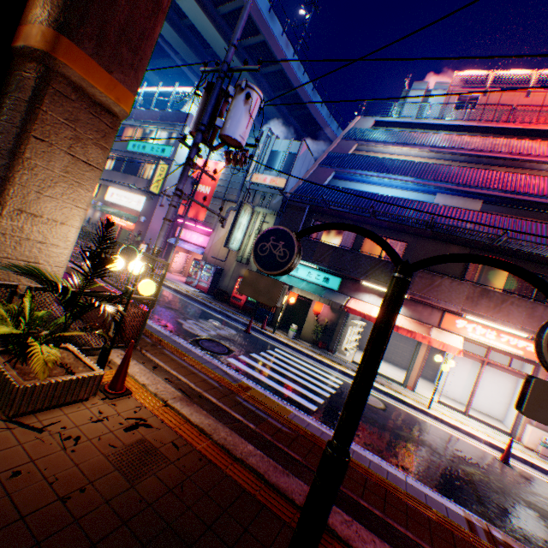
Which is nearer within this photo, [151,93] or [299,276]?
[299,276]

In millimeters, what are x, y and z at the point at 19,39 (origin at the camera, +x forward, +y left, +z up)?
(4199, 3904, 3589)

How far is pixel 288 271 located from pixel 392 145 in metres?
18.7

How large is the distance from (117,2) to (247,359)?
30.2 feet

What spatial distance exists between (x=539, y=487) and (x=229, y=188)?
2118 cm

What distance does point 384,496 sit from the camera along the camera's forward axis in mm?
4637

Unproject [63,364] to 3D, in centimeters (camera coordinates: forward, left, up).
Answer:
(384, 295, -127)

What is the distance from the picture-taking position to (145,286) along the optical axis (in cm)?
473

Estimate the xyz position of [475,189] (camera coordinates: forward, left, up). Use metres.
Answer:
(13.80, -10.16, 4.25)

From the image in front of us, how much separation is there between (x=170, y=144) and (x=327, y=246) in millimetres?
17583

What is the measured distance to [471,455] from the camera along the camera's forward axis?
8383mm

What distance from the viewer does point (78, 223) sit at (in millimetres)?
5102

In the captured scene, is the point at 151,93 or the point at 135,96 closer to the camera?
the point at 135,96

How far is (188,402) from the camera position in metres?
4.83

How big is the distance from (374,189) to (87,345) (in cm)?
1646

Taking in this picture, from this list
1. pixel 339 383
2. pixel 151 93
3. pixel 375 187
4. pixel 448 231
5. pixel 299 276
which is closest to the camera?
pixel 339 383

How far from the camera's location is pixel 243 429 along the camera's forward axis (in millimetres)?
4824

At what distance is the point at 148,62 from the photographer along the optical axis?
520cm

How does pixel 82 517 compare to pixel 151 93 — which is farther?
pixel 151 93

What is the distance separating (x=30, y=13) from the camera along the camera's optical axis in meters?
4.18

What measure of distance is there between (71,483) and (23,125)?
485 cm

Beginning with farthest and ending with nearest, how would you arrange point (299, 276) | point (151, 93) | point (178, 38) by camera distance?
1. point (151, 93)
2. point (178, 38)
3. point (299, 276)

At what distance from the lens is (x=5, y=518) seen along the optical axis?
2277mm
